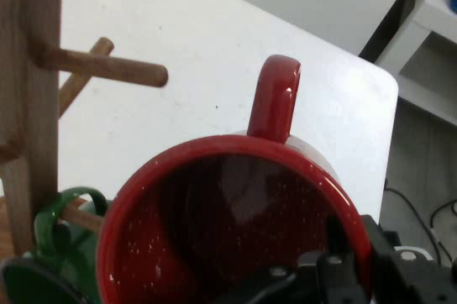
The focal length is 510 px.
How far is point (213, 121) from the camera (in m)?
0.572
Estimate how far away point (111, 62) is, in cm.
20.7
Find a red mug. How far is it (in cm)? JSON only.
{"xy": [219, 207], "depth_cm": 23.4}
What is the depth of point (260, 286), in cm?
14.0
